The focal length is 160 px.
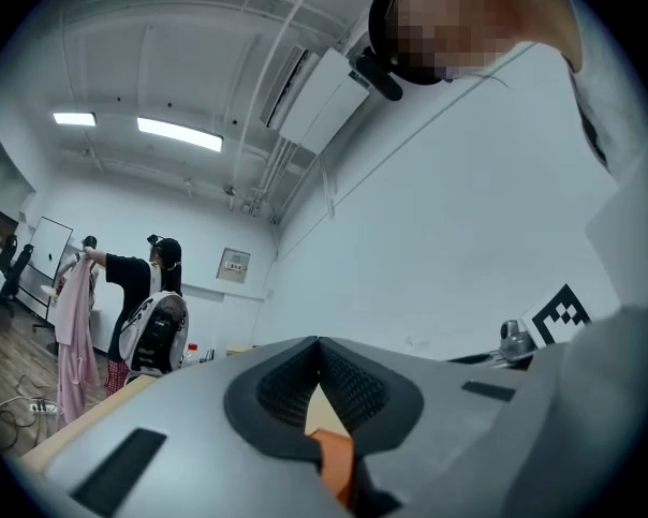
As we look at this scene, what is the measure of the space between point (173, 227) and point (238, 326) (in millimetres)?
1931

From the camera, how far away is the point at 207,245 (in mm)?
2284

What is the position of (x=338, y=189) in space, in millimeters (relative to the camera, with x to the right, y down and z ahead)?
(149, -706, 1559)

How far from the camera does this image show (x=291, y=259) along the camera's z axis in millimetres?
2148

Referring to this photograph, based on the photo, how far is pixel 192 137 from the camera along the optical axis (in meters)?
1.220

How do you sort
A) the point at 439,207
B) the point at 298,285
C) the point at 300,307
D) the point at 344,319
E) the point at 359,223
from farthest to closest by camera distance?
1. the point at 298,285
2. the point at 300,307
3. the point at 359,223
4. the point at 344,319
5. the point at 439,207

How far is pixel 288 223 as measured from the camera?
8.933 feet

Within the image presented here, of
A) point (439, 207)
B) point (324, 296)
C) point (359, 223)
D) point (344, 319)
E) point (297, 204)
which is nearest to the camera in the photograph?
point (439, 207)

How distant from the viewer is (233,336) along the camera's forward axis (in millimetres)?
2125

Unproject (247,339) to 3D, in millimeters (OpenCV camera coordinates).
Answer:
(-1180, 1255, 2210)

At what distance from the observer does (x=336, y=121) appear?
1.285 m

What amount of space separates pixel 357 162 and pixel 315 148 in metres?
0.547

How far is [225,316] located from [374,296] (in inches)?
91.36

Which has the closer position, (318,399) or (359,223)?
(318,399)

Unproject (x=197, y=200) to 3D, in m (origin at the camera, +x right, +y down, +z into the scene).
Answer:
(-2.236, -1.059, 2.335)

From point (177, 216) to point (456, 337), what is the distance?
347.3cm

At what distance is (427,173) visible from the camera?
692 mm

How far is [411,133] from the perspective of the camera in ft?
2.637

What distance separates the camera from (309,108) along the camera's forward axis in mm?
1171

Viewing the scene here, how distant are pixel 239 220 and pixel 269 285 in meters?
1.327

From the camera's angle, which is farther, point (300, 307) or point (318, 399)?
point (300, 307)

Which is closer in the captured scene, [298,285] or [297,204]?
[298,285]

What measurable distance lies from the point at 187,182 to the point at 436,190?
303.9cm
